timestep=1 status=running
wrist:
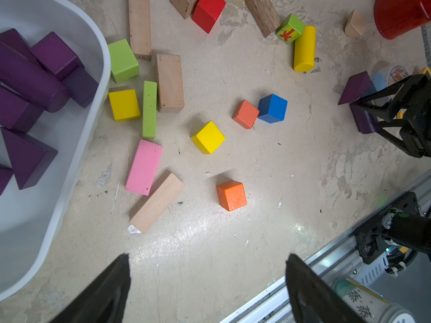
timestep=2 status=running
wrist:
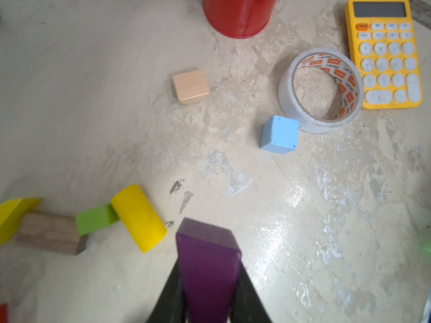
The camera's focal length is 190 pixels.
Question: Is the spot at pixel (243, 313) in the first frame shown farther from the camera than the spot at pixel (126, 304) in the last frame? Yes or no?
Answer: yes

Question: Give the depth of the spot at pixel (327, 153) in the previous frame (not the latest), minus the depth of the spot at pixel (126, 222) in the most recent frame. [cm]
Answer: 17.4

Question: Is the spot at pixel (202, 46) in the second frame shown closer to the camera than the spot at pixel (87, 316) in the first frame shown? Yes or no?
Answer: no

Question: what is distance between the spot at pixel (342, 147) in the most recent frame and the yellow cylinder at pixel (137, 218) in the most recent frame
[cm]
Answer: 24.3

